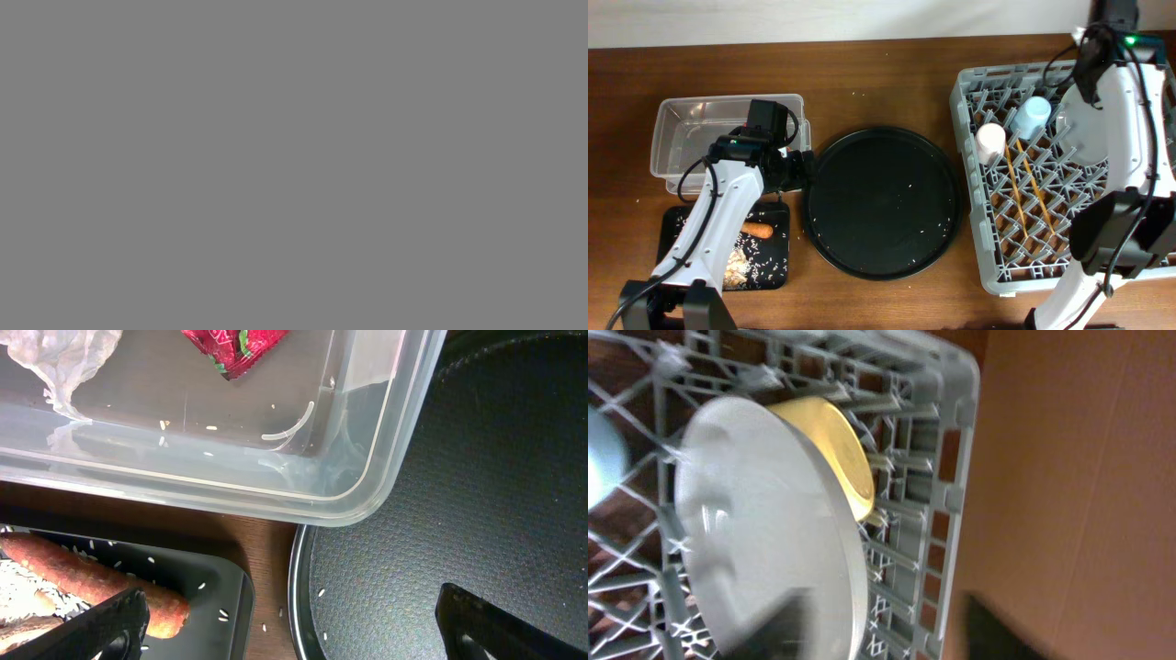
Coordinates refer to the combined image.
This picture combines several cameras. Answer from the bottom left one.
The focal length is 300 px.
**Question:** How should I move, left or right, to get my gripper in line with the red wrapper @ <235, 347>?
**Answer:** Left

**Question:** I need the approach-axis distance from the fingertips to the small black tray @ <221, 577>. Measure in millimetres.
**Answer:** 92 mm

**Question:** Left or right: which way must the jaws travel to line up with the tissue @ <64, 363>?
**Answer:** Left

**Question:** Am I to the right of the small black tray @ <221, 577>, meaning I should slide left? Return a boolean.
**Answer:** True

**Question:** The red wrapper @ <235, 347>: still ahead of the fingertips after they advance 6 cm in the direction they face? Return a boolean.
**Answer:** True

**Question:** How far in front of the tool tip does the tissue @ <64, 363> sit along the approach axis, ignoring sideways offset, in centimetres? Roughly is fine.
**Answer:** 10 cm

